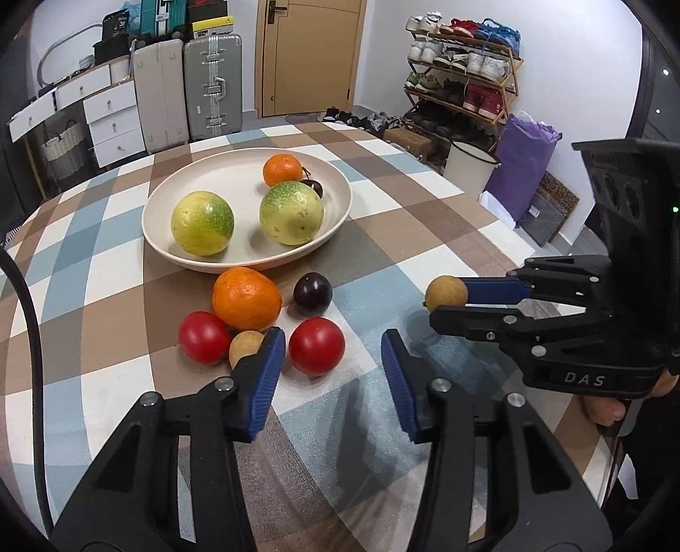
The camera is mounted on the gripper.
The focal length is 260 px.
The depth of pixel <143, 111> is 132 cm.
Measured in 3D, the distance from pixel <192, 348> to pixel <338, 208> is 23 cm.
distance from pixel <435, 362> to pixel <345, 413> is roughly 9 cm
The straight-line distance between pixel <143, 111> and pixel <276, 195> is 209 cm.
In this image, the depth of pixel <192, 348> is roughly 16 cm.
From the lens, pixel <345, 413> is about 17 cm away.
